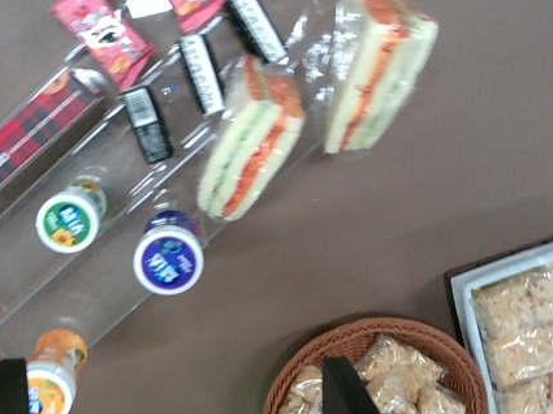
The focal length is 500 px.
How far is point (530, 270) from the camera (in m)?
0.612
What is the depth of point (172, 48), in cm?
58.3
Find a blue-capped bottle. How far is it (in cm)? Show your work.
Pixel: (168, 262)
Edge pixels: (134, 253), (202, 253)
Span in pixels = 202 - 134 = 68 px
True span ≈ 5.4 cm
Depth = focal length · true span / span in pixels = 500 · 5.4 / 68 = 39.7 cm
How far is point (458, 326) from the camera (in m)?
0.676
